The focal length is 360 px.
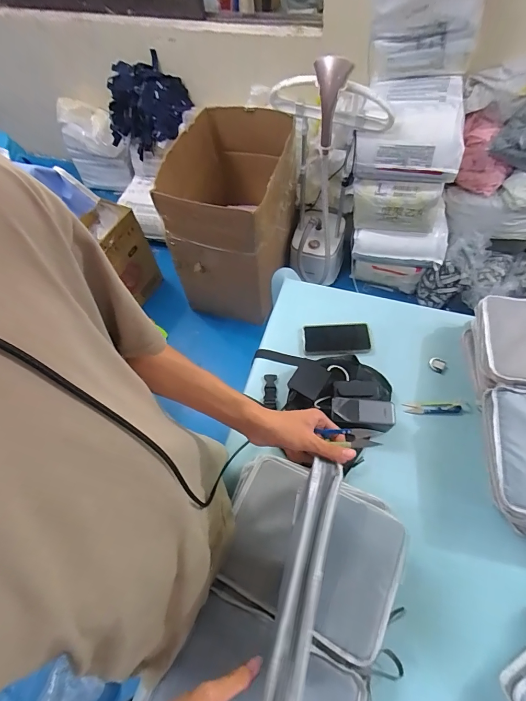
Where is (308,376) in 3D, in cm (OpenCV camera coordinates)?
(10.2, 5.8, 80.6)

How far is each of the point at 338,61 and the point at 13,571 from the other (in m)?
1.412

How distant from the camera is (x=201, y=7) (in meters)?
1.538

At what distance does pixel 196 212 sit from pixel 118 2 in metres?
1.194

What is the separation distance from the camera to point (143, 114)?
171.7cm

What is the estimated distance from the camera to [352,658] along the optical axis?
1.740 ft

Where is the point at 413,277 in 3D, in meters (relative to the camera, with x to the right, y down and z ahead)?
(0.707, -0.344, 1.695)

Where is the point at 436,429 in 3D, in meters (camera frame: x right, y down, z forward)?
(0.376, 0.170, 0.781)

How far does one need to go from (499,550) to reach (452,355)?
0.398 m

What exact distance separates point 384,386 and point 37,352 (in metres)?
0.722

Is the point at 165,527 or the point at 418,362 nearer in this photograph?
the point at 165,527

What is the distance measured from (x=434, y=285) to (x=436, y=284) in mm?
13

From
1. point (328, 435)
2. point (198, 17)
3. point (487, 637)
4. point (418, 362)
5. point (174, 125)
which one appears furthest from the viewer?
point (174, 125)

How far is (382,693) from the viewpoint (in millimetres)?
584

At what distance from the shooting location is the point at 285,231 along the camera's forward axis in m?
1.575

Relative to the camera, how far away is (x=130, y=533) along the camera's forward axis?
350 millimetres

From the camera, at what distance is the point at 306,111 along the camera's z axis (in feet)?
4.064

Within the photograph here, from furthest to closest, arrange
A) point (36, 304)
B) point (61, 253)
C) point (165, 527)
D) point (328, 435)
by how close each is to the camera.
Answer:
point (328, 435), point (165, 527), point (61, 253), point (36, 304)

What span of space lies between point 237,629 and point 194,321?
4.586 feet

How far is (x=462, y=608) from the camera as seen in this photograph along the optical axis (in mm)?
626

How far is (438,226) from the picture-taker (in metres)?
1.552

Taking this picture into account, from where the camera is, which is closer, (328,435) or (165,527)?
(165,527)

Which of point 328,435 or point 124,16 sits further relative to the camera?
point 124,16
